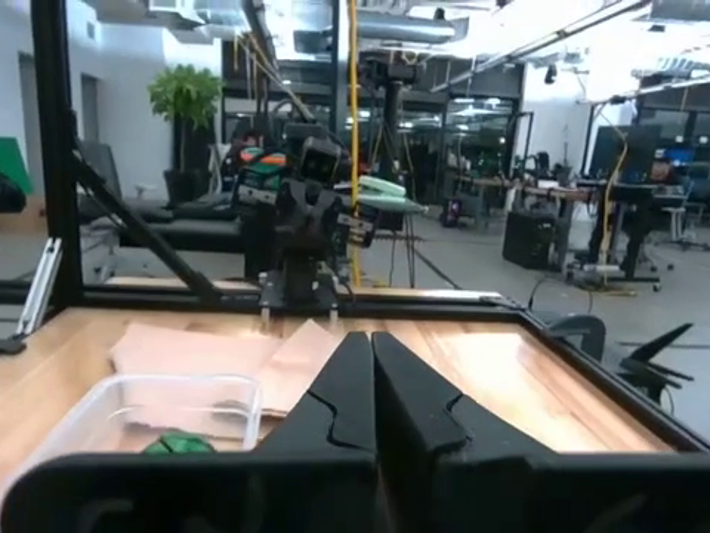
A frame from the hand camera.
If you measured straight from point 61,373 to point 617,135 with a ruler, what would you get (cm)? 485.8 cm
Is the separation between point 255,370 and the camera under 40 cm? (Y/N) N
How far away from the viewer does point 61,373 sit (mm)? 520 mm
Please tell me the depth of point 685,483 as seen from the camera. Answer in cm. 3.7 cm
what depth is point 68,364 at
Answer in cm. 54.0 cm
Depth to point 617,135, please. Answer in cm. 437.1 cm
